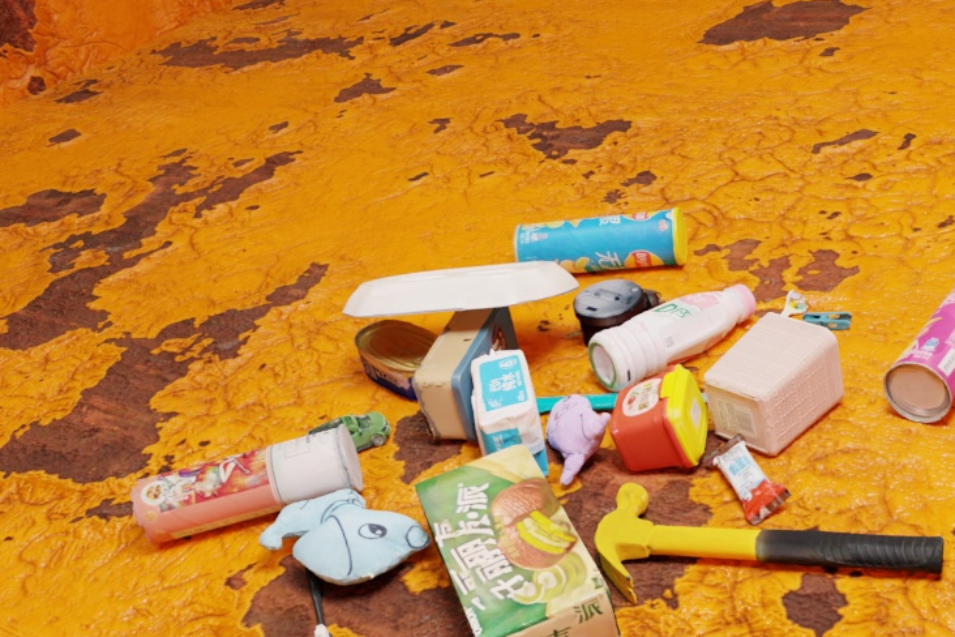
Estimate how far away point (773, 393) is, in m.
1.125
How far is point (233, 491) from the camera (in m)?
1.173
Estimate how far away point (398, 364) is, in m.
1.353
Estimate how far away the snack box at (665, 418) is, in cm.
116.6
